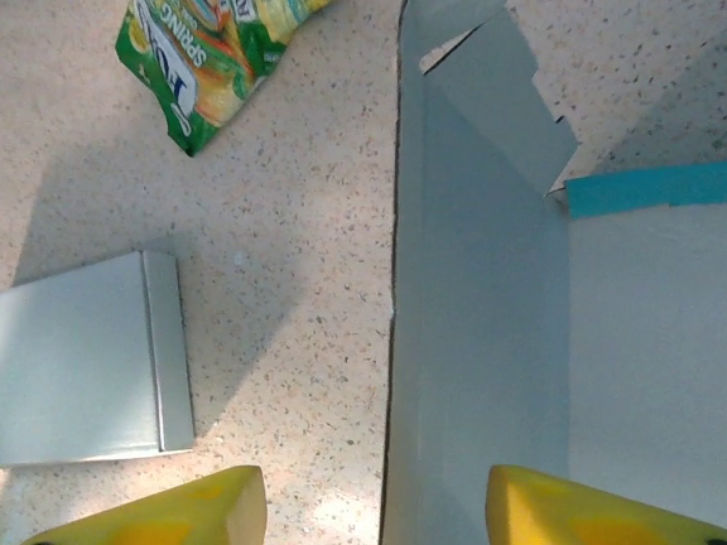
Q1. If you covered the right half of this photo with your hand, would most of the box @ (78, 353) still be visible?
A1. yes

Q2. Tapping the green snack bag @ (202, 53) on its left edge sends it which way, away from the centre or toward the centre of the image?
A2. toward the centre

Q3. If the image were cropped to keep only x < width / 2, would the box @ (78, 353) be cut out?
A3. no

